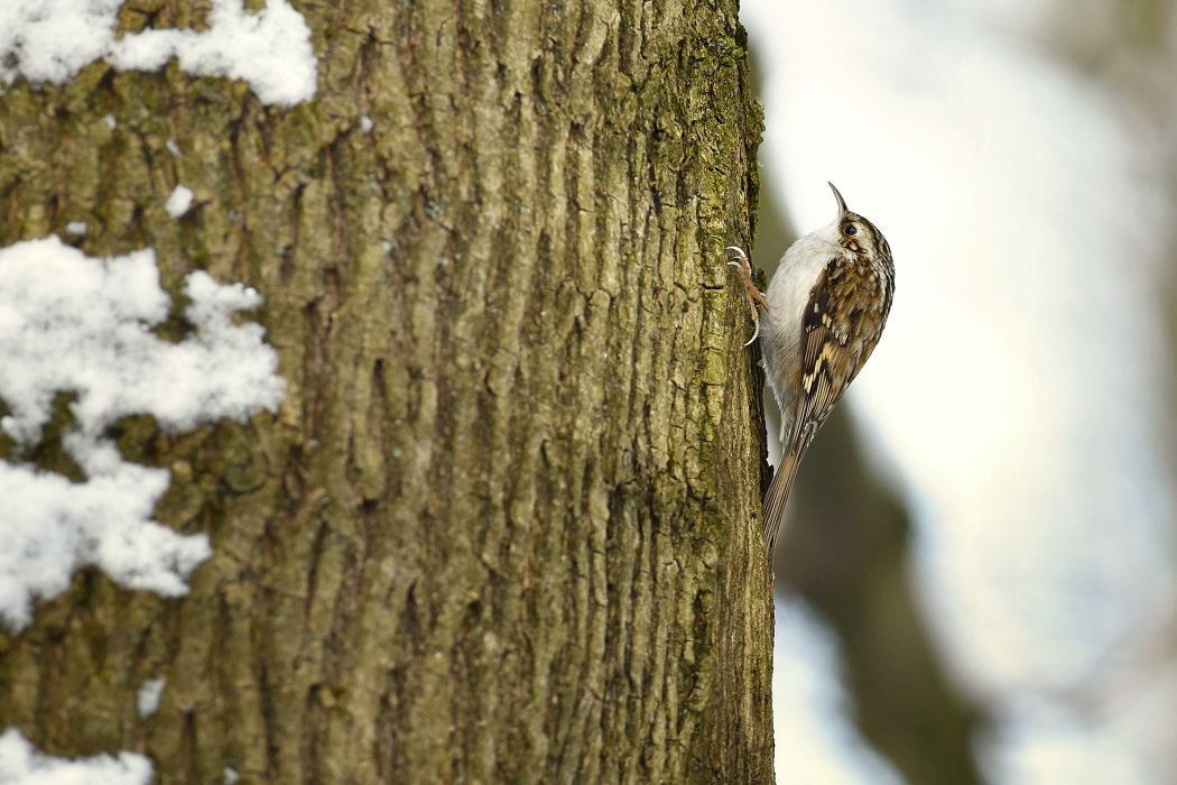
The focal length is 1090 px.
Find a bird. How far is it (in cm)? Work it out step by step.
Position in the image: (818, 331)
Opposite edges: (769, 556), (840, 193)
Span in the image = sqrt((840 - 769)**2 + (556 - 193)**2) = 370 px
True span ~ 11.8 cm
Distance = focal length * true span / span in the image = 1090 * 11.8 / 370 = 34.8 cm
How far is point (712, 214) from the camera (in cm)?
22.4
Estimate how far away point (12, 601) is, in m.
0.176
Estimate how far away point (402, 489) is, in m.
0.189
